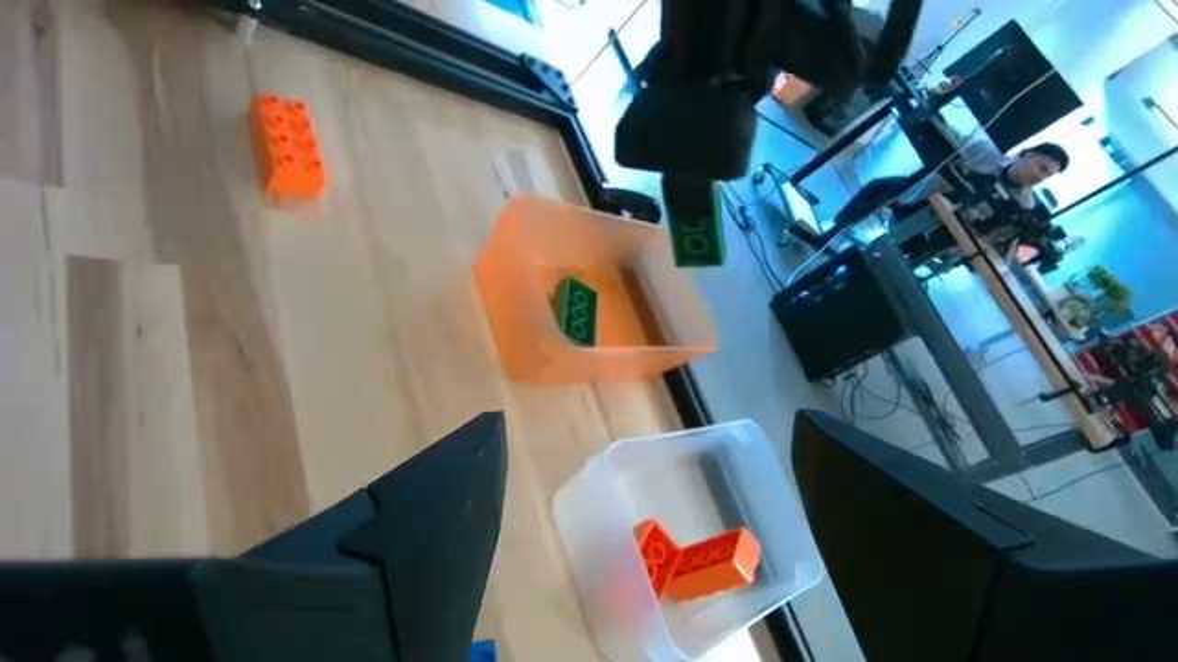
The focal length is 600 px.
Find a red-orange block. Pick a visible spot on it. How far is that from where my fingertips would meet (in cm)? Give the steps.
Where the fingertips would meet: pixel (658, 433), depth ≈ 10.9 cm
Red-orange block: pixel (722, 559), depth ≈ 39.4 cm
Ahead = object depth − fingertip depth = 39.4 − 10.9 = 28.5 cm
Right of the fingertips ≈ 7.0 cm
Down from the fingertips ≈ 13.3 cm
Distance = √(ahead² + right² + down²) = √(28.5² + 7.0² + 13.3²) = 32.2 cm
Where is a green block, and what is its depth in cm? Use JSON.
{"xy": [575, 302], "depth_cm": 47.8}
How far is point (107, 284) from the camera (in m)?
0.28
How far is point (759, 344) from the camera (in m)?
2.66
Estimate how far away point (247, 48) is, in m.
0.41
